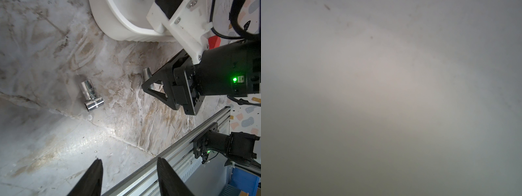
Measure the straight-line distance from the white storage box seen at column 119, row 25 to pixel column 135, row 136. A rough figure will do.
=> approx. 18 centimeters
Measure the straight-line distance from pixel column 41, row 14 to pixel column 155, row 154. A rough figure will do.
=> approx. 31 centimeters
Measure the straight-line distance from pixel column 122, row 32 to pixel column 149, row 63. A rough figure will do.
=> approx. 11 centimeters
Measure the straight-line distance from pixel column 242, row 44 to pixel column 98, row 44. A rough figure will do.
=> approx. 18 centimeters
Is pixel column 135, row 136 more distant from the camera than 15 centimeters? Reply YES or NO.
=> YES
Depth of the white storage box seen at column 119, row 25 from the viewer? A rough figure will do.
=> approx. 13 centimeters
